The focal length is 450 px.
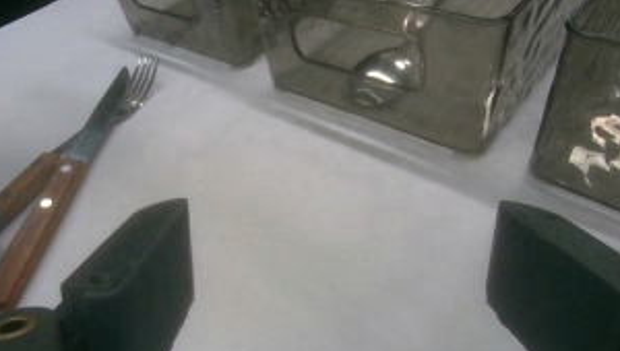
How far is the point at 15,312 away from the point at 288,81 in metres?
0.25

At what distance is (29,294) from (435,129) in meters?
0.22

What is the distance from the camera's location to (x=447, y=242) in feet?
0.67

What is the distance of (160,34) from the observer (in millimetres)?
378

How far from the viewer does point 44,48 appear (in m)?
0.41

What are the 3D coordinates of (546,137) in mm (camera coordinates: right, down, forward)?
(106, -17, 205)

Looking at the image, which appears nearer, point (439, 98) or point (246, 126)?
point (439, 98)

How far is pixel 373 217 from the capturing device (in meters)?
0.22

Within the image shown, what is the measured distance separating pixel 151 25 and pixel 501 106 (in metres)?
0.29

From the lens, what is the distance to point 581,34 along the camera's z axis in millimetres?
167

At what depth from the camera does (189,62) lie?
1.164 ft

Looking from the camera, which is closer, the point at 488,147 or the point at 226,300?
the point at 226,300

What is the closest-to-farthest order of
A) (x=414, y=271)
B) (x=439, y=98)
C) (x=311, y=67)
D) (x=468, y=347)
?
(x=468, y=347) < (x=414, y=271) < (x=439, y=98) < (x=311, y=67)

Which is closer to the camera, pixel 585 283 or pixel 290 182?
pixel 585 283

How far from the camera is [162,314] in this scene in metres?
0.08

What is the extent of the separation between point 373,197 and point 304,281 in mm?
58

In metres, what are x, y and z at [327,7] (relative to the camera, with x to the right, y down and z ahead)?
(0.009, -0.086, 0.233)

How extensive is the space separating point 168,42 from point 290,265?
0.25m

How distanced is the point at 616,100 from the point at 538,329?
124 mm

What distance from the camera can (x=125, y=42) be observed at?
399 millimetres

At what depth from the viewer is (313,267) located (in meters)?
0.21

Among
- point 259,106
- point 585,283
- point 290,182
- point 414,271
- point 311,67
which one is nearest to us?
point 585,283

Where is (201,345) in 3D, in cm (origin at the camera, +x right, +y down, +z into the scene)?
(-4.6, 7.2, 18.6)
